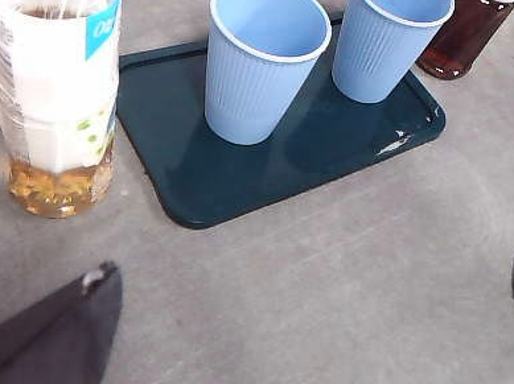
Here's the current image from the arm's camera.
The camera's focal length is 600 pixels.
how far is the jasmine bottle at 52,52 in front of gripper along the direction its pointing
166 millimeters
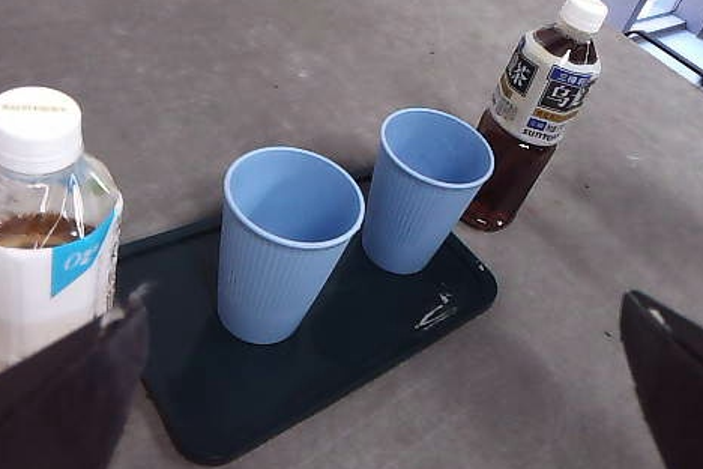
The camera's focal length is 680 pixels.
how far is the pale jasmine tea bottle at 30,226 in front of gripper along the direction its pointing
117 millimeters
